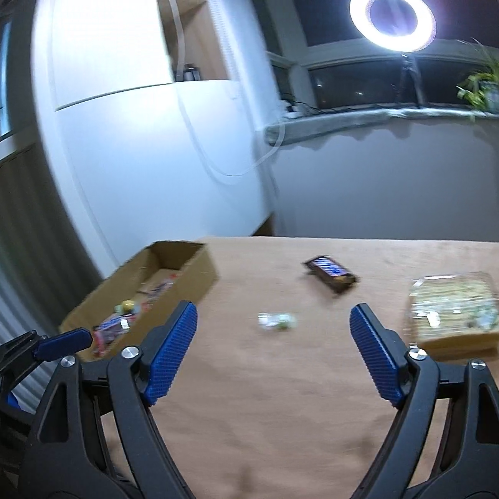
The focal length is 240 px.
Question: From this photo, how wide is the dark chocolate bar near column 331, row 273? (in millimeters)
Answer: 34 millimeters, roughly.

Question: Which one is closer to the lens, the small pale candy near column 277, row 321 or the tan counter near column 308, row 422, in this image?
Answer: The tan counter is closer to the camera.

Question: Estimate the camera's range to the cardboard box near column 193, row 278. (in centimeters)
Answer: 33.3 centimeters.

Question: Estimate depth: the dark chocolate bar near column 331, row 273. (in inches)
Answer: The depth is 11.9 inches.

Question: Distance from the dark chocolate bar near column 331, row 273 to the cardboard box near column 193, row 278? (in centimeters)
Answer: Roughly 19.5 centimeters.

